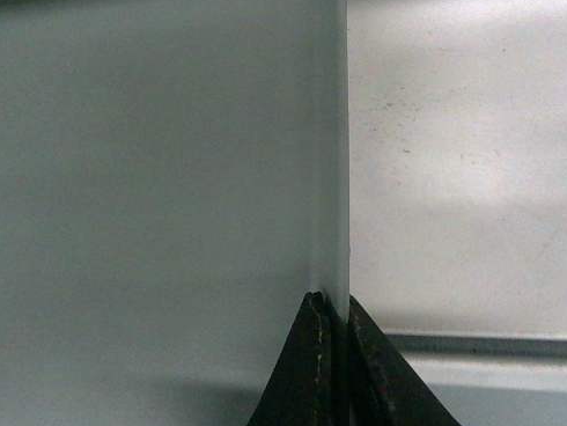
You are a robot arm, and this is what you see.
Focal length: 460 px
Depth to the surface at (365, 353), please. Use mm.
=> Maybe 79 millimetres.
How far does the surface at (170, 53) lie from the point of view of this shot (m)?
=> Estimated at 0.136 metres.
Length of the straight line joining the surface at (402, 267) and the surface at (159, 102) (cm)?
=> Somewhere around 9.5 centimetres.
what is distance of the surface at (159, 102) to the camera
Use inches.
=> Approximately 5.2 inches.
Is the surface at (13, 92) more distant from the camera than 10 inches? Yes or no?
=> no
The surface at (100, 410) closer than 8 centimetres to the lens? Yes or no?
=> no
